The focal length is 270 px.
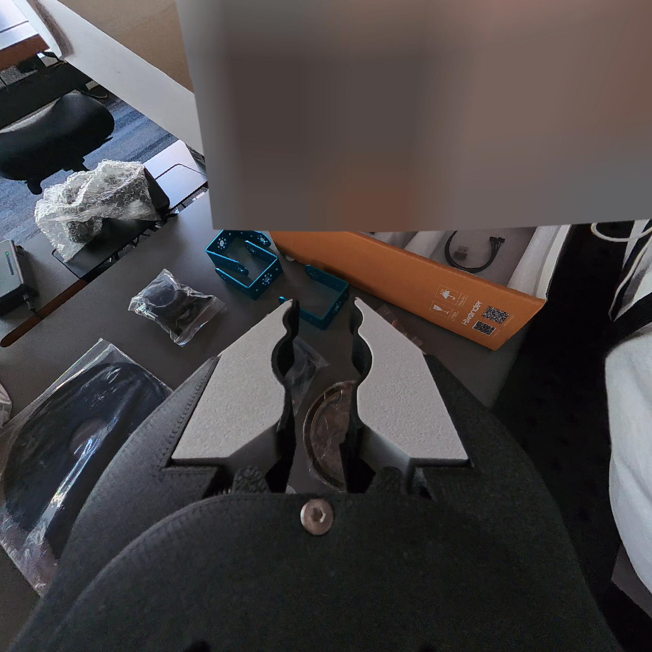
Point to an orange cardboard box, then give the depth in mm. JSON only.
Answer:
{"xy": [405, 278], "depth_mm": 261}

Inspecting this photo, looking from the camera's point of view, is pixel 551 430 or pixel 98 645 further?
pixel 551 430

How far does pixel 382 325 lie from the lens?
0.361 ft

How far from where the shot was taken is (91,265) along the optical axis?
1.301 feet

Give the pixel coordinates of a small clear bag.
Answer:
(307, 363)

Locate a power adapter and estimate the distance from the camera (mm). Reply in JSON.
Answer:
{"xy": [10, 271], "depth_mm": 374}

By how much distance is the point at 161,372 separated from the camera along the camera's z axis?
303 millimetres

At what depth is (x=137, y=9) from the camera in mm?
349

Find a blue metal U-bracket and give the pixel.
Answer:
(326,300)

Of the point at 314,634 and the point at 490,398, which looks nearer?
the point at 314,634

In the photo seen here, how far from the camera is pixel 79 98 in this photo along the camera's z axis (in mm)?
1203

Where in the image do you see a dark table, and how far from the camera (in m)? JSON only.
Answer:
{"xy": [106, 317], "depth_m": 0.348}

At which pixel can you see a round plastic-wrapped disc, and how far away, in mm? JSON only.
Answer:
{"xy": [328, 430], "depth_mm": 248}

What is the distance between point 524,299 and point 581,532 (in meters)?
0.167

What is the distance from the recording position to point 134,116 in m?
2.112

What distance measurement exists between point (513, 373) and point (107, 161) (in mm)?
580

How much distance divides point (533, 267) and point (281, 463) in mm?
277

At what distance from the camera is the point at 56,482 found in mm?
258

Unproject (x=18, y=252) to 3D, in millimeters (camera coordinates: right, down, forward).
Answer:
(-454, -109, 405)

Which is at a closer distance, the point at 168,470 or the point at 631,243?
the point at 168,470

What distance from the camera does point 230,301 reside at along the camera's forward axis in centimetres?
34.1

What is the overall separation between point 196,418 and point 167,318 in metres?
0.284

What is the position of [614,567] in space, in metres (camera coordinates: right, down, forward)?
(0.201, 0.169, 0.191)
